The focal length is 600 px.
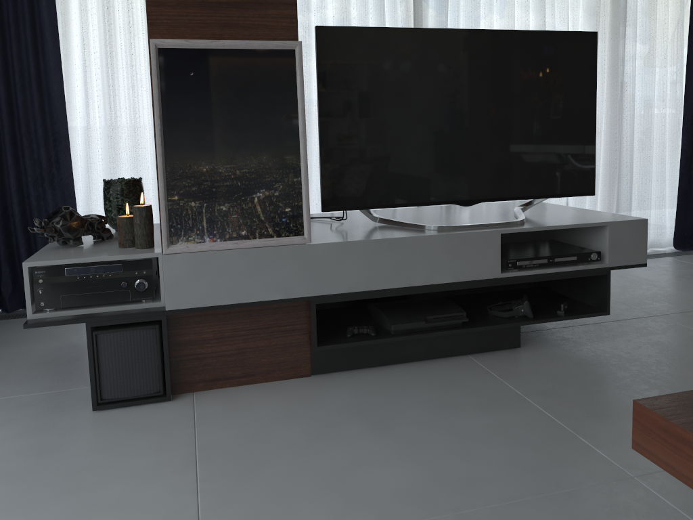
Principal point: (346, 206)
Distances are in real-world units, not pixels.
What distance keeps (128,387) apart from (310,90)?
6.98ft

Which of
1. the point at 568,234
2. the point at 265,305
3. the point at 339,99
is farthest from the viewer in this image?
the point at 568,234

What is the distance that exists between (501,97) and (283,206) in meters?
1.04

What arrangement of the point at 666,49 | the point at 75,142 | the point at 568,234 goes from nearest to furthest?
the point at 568,234 → the point at 75,142 → the point at 666,49

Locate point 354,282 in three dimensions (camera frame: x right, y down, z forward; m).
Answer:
(0.03, 0.27, 2.15)

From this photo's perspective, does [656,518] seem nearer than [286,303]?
Yes

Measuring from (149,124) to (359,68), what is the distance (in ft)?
5.37

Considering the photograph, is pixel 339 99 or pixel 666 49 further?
pixel 666 49

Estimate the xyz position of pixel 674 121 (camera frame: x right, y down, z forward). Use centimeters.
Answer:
(235, -61, 429)

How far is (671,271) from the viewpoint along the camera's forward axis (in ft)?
12.1

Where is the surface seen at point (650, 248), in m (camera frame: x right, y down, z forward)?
(2.22, 0.30, 4.38)

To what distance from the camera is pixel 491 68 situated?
2.44 m

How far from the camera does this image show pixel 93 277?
1.98 metres

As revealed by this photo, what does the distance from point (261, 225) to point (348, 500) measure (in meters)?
0.94

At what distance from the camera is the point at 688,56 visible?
421 cm

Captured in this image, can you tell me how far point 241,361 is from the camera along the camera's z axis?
213 cm

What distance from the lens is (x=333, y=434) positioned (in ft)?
5.79

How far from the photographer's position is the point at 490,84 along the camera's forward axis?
244cm

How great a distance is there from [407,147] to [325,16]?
1.55 meters

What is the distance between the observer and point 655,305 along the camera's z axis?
9.79 ft

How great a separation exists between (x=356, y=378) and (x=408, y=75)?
1169 mm

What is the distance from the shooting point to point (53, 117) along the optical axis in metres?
3.17

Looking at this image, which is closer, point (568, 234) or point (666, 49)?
point (568, 234)
